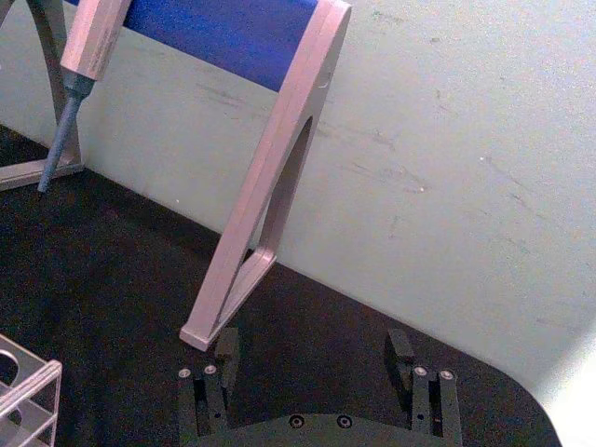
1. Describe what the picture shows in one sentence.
A robot gripper faces a dark surface with a pinkish stand holding something blue, part of a pale rack and a pipette-like tool, all in front of a scuffed grey wall.
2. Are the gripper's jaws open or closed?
The jaws are open.
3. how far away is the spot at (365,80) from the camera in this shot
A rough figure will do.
About 36 cm from the camera.
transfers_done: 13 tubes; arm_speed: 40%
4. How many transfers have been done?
13 tubes
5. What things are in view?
Gripper jaws, a pale stand, a blue panel, a pipette-like tool, part of a rack, a grey wall
